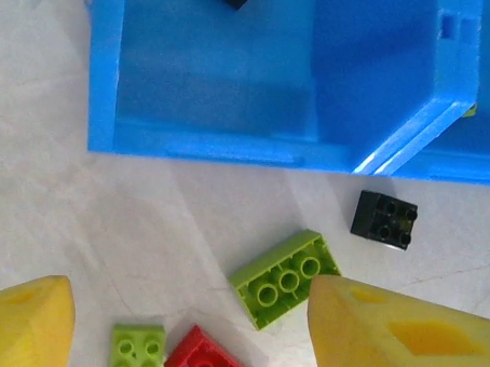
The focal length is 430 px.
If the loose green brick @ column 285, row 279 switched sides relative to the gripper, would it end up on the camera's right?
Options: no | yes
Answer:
no
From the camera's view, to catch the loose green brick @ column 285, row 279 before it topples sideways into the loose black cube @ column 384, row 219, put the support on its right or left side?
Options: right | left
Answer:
right
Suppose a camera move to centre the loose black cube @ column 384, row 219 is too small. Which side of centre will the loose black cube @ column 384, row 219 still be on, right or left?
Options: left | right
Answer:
right
